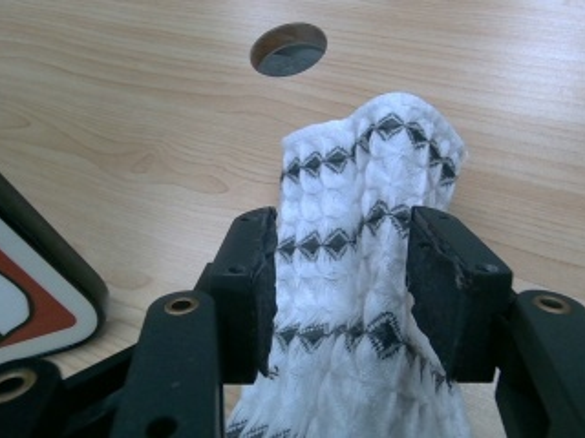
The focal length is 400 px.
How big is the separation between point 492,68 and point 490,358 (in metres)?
0.18

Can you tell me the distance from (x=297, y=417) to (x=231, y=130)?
0.510ft

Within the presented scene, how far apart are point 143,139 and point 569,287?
0.745ft

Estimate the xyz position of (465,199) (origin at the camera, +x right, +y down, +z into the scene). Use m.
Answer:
(0.077, -0.009, 0.173)

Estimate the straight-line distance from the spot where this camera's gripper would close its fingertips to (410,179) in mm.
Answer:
33

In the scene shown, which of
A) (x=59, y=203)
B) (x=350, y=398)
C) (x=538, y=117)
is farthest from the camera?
(x=59, y=203)

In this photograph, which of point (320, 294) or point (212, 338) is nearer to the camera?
point (212, 338)

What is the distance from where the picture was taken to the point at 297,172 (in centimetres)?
16.6

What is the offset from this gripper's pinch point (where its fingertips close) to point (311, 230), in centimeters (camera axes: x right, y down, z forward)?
(-0.6, -0.2, 4.0)

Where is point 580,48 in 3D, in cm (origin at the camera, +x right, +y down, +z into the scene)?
(14.8, -8.8, 19.6)

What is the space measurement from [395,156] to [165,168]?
141mm

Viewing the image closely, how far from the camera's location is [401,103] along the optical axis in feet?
0.45

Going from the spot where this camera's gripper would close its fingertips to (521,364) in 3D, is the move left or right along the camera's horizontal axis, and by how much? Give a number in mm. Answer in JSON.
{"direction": "right", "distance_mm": 25}

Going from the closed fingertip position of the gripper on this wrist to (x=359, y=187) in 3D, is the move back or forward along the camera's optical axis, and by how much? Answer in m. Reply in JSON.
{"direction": "forward", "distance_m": 0.029}

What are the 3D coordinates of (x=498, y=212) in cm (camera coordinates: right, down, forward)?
(8.9, -0.3, 16.7)

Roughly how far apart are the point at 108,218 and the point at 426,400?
0.18m

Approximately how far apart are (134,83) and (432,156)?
213 millimetres

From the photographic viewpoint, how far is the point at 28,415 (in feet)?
0.16

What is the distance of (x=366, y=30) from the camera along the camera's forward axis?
0.789 ft

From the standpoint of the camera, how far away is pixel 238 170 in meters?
0.21

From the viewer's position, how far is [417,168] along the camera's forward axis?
5.04 inches

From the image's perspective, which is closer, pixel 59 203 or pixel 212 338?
pixel 212 338

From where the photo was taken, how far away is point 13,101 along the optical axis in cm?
28.9

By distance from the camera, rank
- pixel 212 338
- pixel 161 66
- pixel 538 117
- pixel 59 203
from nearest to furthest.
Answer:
pixel 212 338 → pixel 538 117 → pixel 59 203 → pixel 161 66

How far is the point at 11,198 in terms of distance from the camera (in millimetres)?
140

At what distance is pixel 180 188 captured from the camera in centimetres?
21.4

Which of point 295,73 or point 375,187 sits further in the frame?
point 295,73
